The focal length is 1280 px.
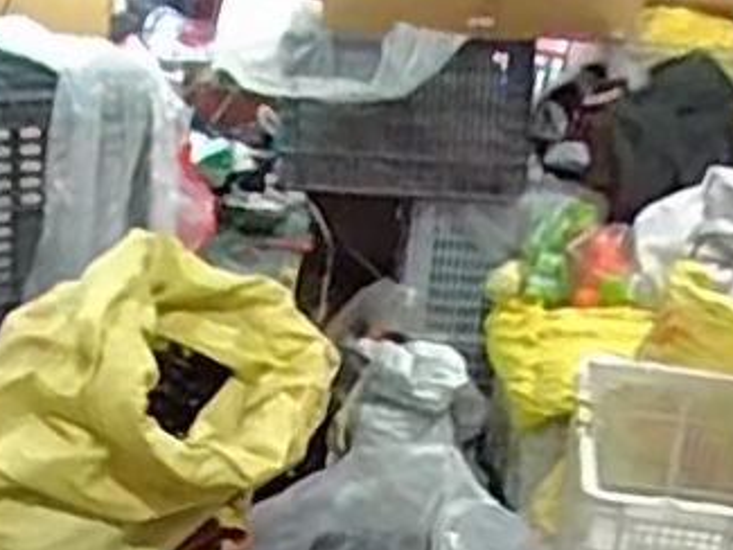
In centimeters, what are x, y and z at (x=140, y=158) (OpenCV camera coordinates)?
(-27.1, -13.9, 153.4)

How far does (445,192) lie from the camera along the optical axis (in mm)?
2335

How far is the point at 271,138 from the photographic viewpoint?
2.219 meters

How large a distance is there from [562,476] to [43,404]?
1.679m

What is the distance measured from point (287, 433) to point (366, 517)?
787 millimetres

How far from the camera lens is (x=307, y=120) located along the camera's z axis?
6.918 ft

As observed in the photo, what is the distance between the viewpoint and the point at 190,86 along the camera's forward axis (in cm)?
218.3

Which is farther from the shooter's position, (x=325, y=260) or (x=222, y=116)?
(x=325, y=260)

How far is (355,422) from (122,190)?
1105 mm

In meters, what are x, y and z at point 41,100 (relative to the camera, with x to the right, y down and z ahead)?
(-0.346, -0.186, 1.361)

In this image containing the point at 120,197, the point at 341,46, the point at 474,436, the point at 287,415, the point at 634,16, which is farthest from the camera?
the point at 474,436

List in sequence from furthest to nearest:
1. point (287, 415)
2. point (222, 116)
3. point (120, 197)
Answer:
1. point (222, 116)
2. point (120, 197)
3. point (287, 415)

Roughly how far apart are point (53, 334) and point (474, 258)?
1.444m

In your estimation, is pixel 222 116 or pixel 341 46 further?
pixel 222 116

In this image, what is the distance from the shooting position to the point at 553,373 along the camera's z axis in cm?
252.7

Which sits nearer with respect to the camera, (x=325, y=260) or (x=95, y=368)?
(x=95, y=368)

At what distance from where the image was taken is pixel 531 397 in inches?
100.64

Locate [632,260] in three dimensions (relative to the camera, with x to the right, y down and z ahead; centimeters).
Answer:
(51.4, -2.8, 250.3)

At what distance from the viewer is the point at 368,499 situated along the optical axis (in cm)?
200.3

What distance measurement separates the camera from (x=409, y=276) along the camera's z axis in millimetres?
2562

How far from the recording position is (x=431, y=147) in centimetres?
212.9

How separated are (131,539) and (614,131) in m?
1.327

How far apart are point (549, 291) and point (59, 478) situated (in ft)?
5.111
